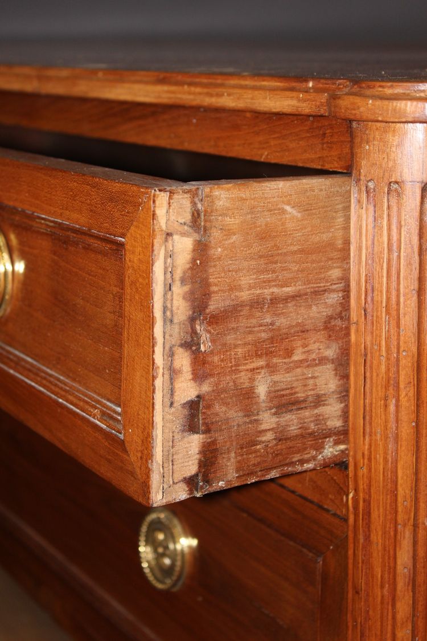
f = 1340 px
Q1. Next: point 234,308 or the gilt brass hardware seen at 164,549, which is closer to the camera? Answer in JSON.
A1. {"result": "point 234,308"}

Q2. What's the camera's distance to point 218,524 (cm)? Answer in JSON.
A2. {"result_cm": 73.1}

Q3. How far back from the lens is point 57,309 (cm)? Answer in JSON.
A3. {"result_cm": 62.7}

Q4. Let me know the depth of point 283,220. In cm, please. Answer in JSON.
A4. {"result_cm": 57.1}

